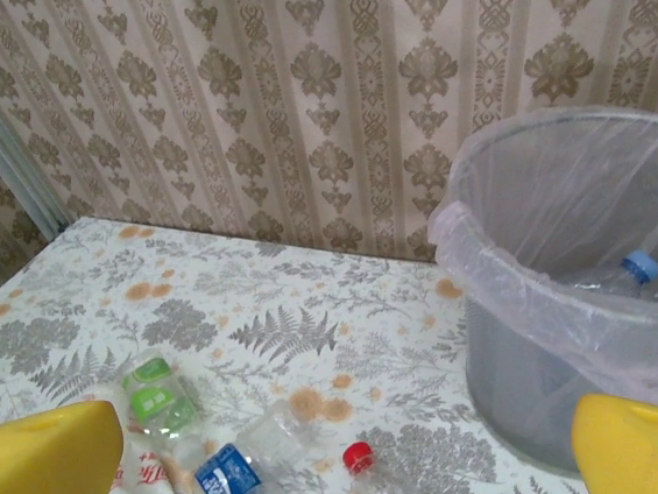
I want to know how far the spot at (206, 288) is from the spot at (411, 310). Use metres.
Close to 0.329 m.
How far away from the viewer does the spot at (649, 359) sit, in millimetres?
I'd estimate 255 mm.
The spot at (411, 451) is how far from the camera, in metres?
It's roughly 0.496 m from the lens.
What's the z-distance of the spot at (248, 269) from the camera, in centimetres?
That's 75.7 cm.
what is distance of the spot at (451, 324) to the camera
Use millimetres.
Maybe 613 mm.
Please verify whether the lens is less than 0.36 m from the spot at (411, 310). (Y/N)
N
